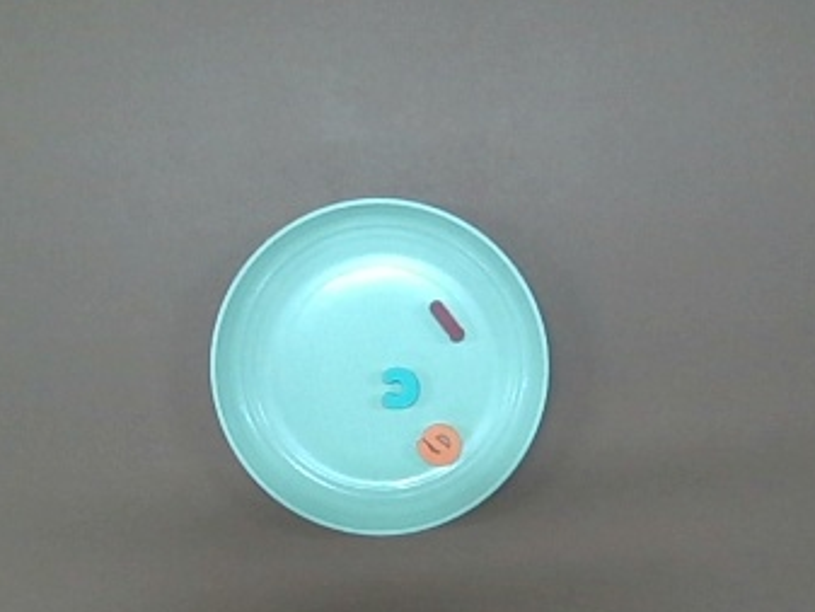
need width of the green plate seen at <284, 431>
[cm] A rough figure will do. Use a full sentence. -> Width-wise, the green plate seen at <284, 431> comes in at 20 centimeters.
